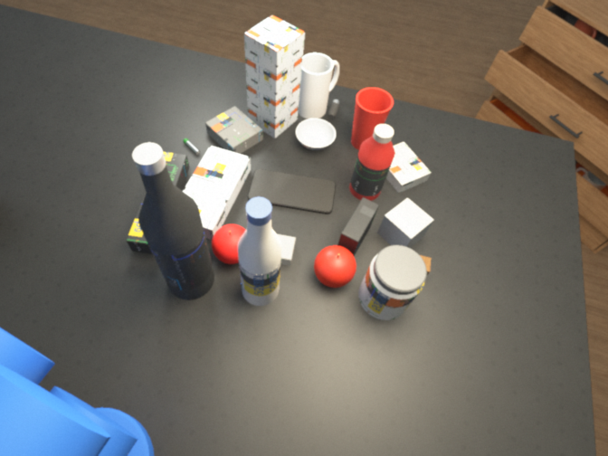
Question: What's the range from the camera to the cube at (404, 224)? Reply in plain English.
Answer: Somewhere near 27.4 in.

Question: Compare the depth of the bottle at (173, 227) and the box at (358, 225). Which is farther? Reply in plain English.
Answer: The more distant is the box.

Question: Is it pixel (407, 46) or pixel (190, 296) that's farther from the camera? Reply in plain English.
Answer: The farther one is pixel (407, 46).

Question: Compute the depth of pixel (496, 73) in camera coordinates. Reply in plain English.
Answer: It's roughly 65.3 in from the lens.

Question: Compare the depth of pixel (356, 166) and pixel (208, 48). Which is farther? Reply in plain English.
Answer: Pixel (208, 48) is the more distant one.

Question: Give me the range from the camera to pixel (437, 274). Reply in plain English.
Answer: Approximately 28.2 in.

Question: Estimate the true distance between the box at (358, 225) and pixel (208, 48). Reply in plain English.
Answer: Around 82.9 in.

